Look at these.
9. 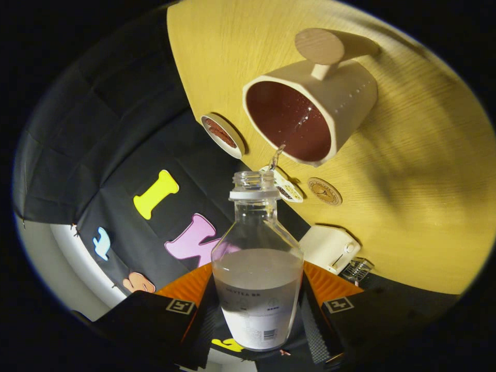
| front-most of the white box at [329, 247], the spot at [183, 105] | white box at [329, 247] |
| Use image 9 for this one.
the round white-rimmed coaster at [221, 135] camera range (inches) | 23.8 |
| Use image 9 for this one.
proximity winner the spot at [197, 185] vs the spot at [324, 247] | spot at [324, 247] |
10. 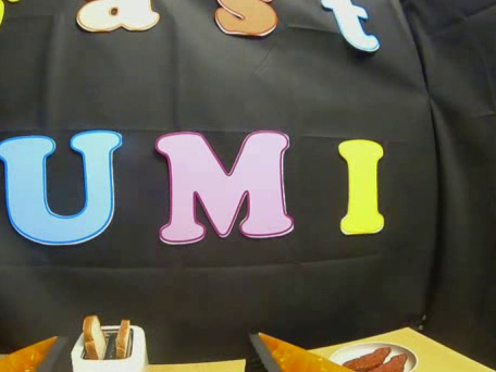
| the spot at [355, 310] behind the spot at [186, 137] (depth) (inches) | 5.7 |
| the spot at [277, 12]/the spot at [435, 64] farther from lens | spot at [435, 64] |
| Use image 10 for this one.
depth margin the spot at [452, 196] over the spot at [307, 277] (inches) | 7.3 |
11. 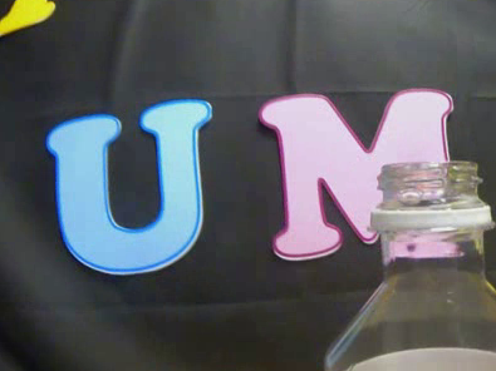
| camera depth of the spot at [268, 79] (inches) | 27.6 |
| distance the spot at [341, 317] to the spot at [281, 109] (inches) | 15.6 |
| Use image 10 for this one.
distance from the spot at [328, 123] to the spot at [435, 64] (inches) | 24.8 |
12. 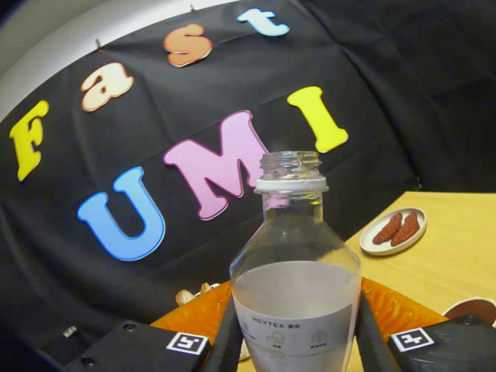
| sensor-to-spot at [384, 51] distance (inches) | 31.2 |
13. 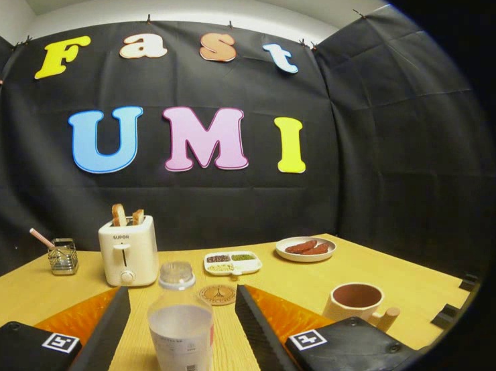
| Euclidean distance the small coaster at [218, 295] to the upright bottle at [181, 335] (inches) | 11.3 |
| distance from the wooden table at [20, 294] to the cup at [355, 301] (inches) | 26.6 |
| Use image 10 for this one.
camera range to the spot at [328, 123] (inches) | 40.1 |
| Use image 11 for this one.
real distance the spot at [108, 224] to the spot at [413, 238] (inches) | 24.8 |
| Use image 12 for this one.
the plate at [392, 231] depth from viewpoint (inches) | 22.6 |
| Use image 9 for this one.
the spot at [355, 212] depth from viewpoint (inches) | 13.5 |
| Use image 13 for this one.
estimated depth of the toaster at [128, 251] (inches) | 15.8 |
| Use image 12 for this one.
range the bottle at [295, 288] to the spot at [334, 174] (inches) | 33.2 |
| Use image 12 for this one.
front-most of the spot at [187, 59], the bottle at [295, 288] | bottle at [295, 288] |
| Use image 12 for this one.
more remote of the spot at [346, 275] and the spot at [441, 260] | spot at [441, 260] |
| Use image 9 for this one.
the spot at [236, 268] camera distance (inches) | 3.6 |
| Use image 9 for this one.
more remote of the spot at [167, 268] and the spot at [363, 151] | spot at [167, 268] |
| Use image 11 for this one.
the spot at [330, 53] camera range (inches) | 28.0 |
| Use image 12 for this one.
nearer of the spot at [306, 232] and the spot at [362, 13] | spot at [306, 232] |
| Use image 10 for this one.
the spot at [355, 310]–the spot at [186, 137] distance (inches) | 30.1 |
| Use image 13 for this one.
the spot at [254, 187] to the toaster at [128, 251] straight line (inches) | 25.1 |
